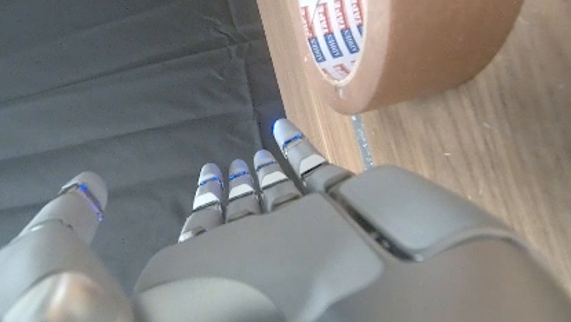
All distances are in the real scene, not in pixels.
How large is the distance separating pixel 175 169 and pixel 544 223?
47.7 cm

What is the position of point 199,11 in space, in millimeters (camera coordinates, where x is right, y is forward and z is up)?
(-159, 532, 250)

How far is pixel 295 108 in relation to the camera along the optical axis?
1.521ft

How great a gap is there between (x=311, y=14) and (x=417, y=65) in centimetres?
8.3

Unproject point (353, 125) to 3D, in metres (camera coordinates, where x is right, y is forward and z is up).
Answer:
(0.056, 0.282, 0.029)

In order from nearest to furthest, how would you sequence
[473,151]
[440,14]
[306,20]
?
[440,14] → [473,151] → [306,20]

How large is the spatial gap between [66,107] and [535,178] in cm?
61.0

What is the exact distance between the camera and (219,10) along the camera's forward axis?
1.760ft

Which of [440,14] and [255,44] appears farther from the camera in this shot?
[255,44]

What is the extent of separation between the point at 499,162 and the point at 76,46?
61.8 cm

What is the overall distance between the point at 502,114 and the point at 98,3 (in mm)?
619

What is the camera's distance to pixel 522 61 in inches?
5.01

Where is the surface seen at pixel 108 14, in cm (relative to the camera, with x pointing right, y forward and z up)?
(-32.7, 50.9, 24.9)

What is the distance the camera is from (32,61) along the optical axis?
1.594ft

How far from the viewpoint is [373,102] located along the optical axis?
13.9 cm

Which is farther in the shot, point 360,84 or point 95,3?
point 95,3

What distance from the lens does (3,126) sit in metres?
0.474

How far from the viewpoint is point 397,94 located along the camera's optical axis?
0.138 meters

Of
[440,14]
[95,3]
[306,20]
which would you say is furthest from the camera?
[95,3]

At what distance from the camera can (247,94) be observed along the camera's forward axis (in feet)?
1.764

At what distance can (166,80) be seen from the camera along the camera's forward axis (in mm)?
520

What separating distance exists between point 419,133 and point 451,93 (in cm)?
3.5

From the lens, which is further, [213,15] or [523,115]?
[213,15]
